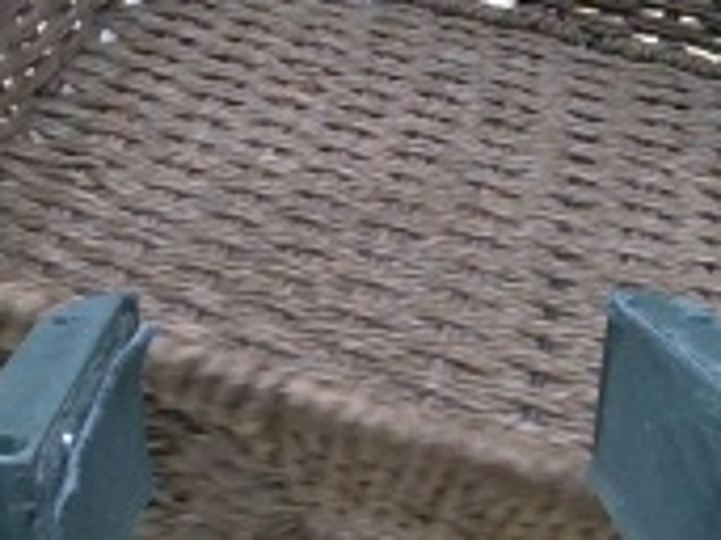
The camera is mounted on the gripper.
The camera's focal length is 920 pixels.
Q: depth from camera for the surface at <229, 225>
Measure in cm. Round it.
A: 29
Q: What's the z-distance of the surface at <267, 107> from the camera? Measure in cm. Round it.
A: 32
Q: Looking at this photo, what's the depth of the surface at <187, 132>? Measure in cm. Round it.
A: 31
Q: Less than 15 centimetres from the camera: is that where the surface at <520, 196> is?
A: No.
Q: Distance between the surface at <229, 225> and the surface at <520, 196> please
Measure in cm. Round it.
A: 9
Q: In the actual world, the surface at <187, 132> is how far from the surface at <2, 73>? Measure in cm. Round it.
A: 6
